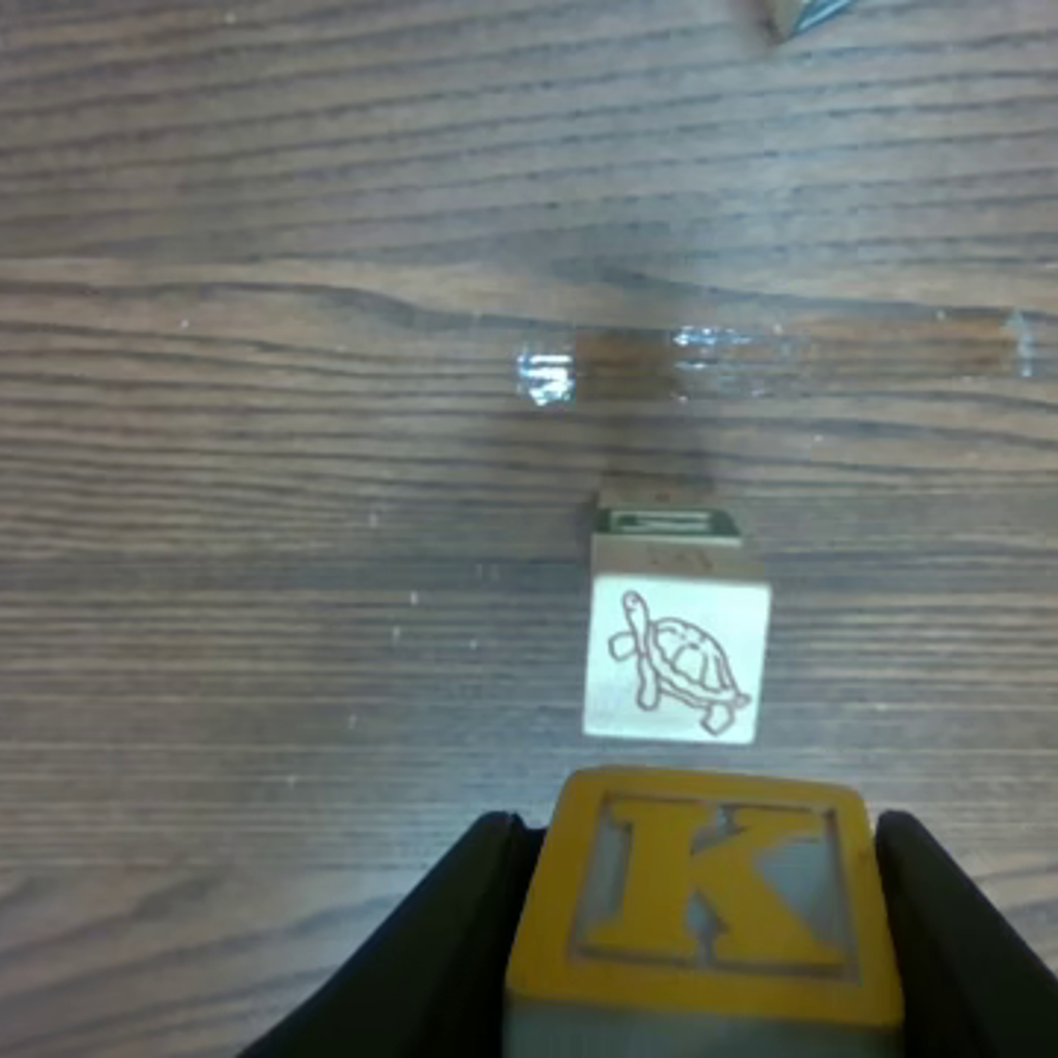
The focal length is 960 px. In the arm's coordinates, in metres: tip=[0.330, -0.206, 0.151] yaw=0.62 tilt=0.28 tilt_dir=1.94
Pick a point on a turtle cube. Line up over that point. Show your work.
Turtle cube: pixel (680, 583)
Spot straight below the gripper: (663, 868)
Error right in the picture ~ 0.007 m
Error up in the picture ~ 0.013 m
Picture right, in the arm's axes = (cos(yaw), sin(yaw)) = (cos(0.62), sin(0.62)) = (0.814, 0.581)
Picture up, in the arm's axes = (-sin(yaw), cos(yaw)) = (-0.581, 0.814)
Move = error right * picture right + error up * picture up = 0.007 * (0.814, 0.581) + 0.013 * (-0.581, 0.814) = (-0.002, 0.015) m
Goal = tip + move = (0.330, -0.206) + (-0.002, 0.015) = (0.328, -0.191) m
Length of the move = sqrt((-0.002)**2 + 0.015**2) = 0.015 m
Lined up to begin with (within 0.02 m)? 0.015 < 0.02, so yes
